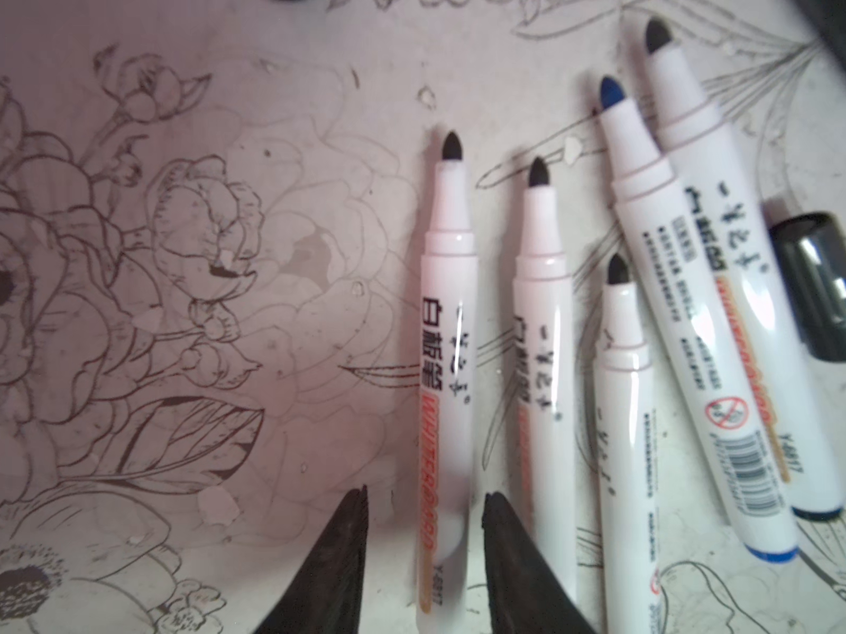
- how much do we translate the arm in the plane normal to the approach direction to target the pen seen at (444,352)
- 0.4 cm to the right, 4.2 cm up
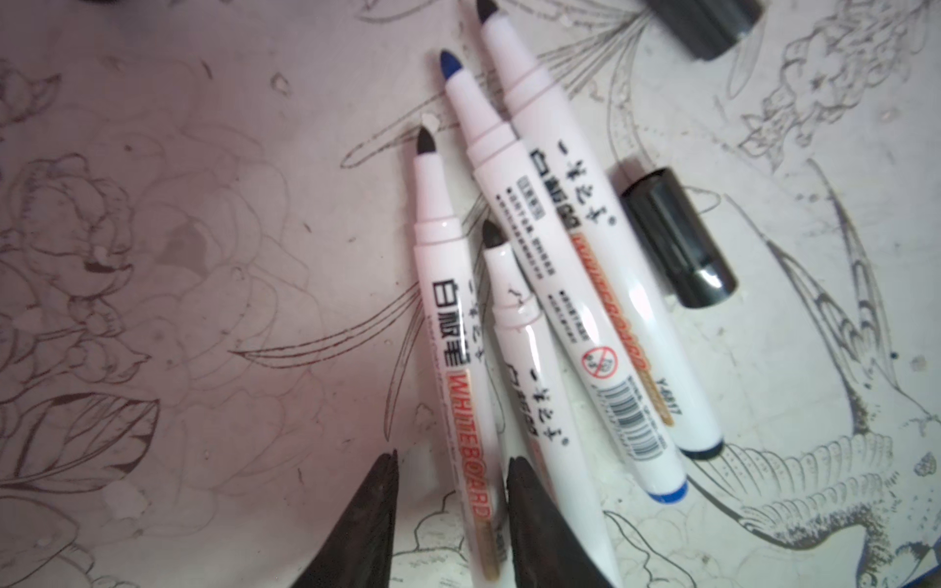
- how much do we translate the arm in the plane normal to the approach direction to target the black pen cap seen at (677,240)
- 5.6 cm to the right, 6.0 cm up
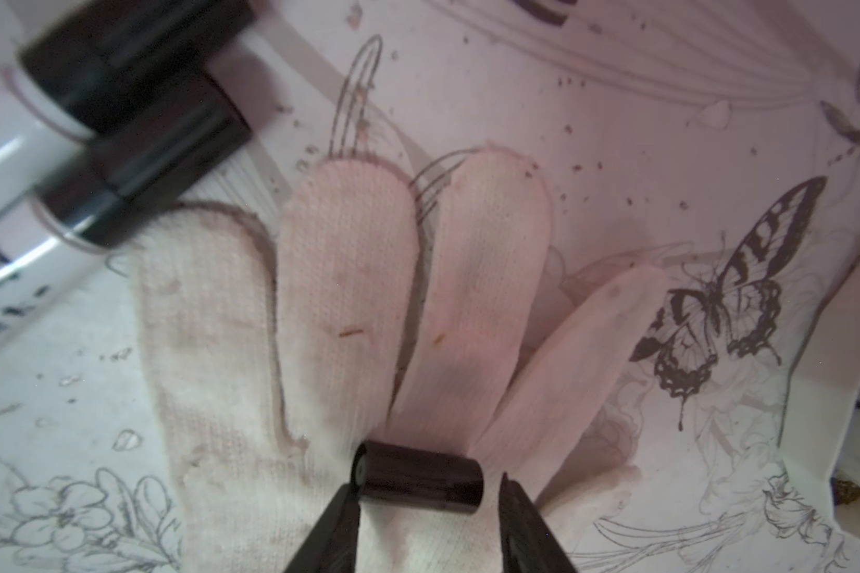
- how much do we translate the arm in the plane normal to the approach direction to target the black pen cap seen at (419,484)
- 0.3 cm to the left, 1.2 cm up
